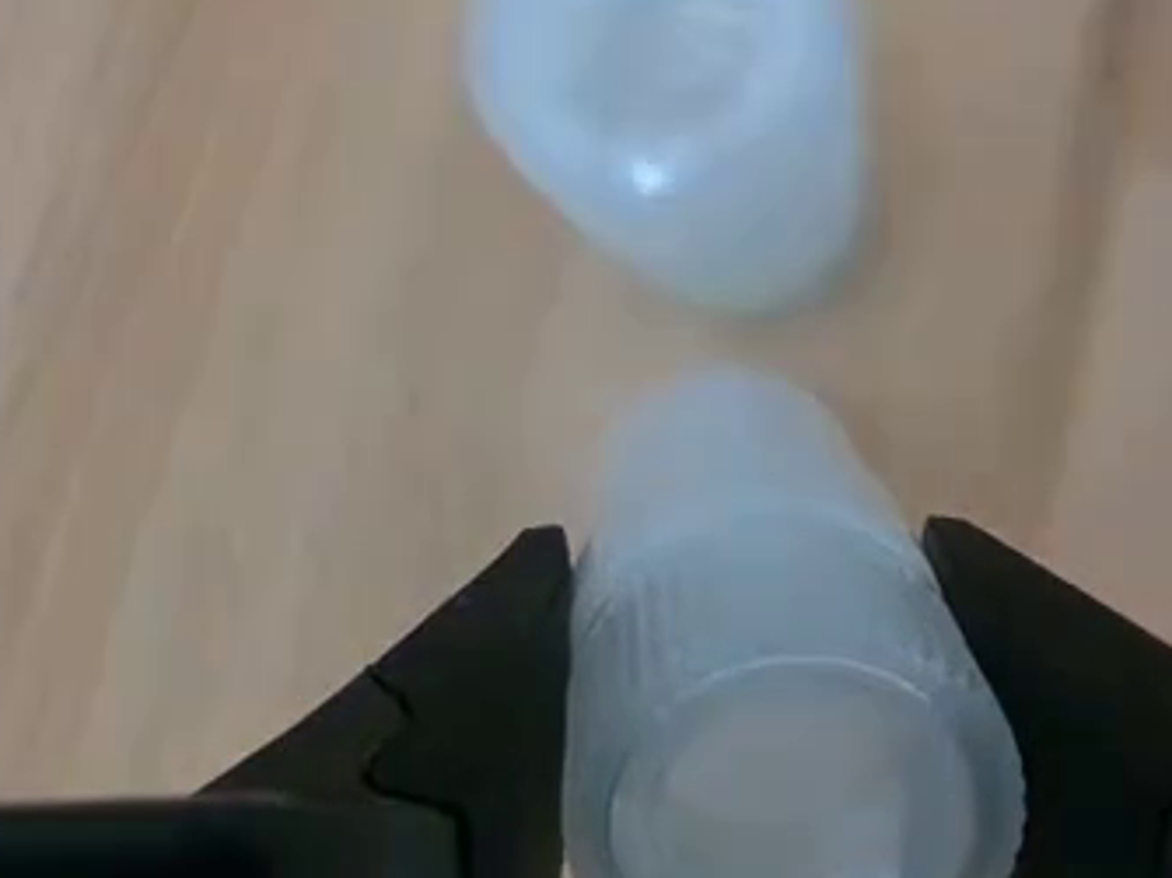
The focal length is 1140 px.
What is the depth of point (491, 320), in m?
0.150
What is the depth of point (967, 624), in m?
0.086
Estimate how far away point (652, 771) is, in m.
0.075
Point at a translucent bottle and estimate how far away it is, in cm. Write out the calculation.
Location: (795, 771)
Edges: (574, 679), (987, 690)
Size in pixels = sqrt((987 - 574)^2 + (690 - 679)^2) = 413 px
Physical size: about 2.8 cm
Distance from the camera = focal length * physical size / size in pixels = 1140 * 2.8 / 413 = 7.7 cm
